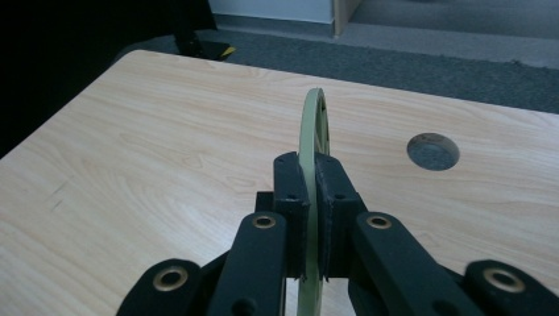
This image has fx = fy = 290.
The camera's distance to the upright plate at [310, 146] comes out to 107 millimetres.
Point [44, 53] appears at a camera distance of 1044 millimetres.
Straight-line distance, point [489, 94] to the upright plate at [310, 146]: 1308 millimetres.
In the comparison between point [71, 127] and point [489, 94], the closer to the camera is point [71, 127].
Of point [485, 44] and point [203, 229], the one nearer the lens is point [203, 229].
